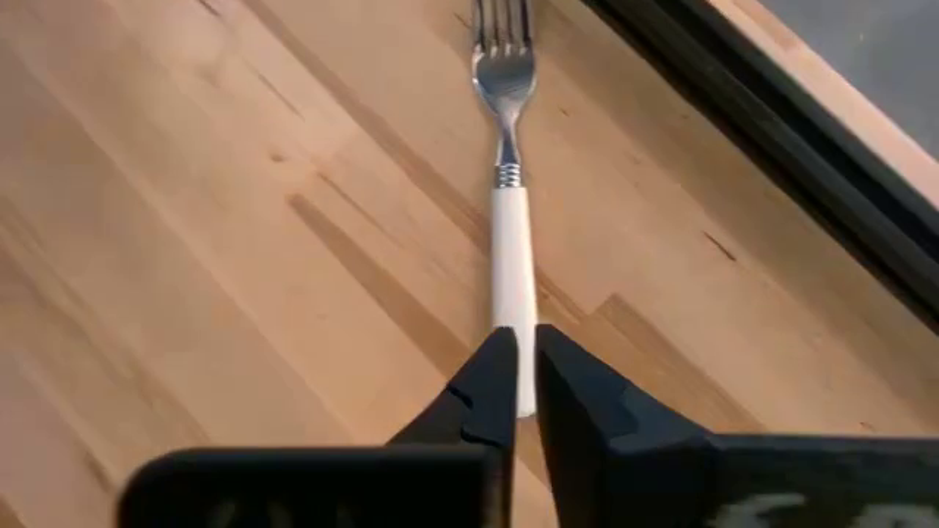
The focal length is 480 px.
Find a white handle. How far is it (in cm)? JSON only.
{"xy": [514, 269], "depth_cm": 17.7}
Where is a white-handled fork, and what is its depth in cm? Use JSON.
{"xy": [503, 53], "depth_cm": 18.6}
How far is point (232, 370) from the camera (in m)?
0.195
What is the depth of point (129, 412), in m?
0.199
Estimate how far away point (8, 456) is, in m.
0.203
